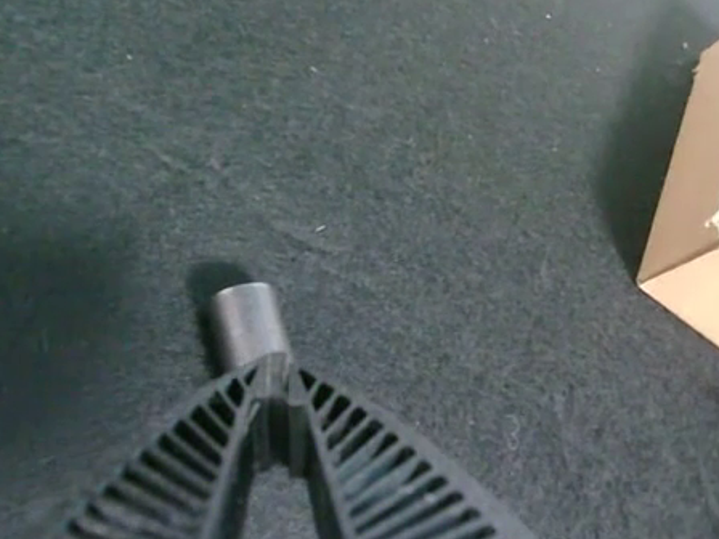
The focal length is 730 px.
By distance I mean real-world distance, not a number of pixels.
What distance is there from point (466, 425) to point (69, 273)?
0.108 meters

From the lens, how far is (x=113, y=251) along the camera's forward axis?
0.571ft

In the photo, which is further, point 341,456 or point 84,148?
point 84,148

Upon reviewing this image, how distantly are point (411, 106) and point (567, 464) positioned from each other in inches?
4.66

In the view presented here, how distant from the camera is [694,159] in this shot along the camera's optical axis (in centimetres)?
26.2

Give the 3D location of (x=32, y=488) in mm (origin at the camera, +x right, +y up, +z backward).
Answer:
(-66, -45, -148)

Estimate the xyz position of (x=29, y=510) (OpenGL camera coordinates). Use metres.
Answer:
(-0.066, -0.049, -0.147)

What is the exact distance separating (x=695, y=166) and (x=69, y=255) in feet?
0.684

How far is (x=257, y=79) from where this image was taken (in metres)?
0.212

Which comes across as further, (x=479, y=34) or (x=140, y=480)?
(x=479, y=34)

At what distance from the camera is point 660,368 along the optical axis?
0.235 m

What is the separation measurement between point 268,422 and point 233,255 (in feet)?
0.244

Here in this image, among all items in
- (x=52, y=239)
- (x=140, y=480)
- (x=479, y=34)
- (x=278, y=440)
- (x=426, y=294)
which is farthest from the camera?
(x=479, y=34)

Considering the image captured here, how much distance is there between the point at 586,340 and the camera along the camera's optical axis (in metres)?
0.227

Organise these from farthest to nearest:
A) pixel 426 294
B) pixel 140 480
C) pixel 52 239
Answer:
pixel 426 294 > pixel 52 239 > pixel 140 480

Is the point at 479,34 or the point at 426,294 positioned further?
the point at 479,34

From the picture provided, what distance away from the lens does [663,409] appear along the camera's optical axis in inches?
9.03

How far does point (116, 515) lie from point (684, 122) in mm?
272

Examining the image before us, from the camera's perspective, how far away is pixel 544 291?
22.8 cm

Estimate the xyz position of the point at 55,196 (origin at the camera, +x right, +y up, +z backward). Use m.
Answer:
(-0.073, 0.017, -0.173)

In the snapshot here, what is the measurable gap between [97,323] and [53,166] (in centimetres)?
4.1

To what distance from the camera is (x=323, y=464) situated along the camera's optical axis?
0.101 metres

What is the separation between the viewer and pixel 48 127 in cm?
17.9
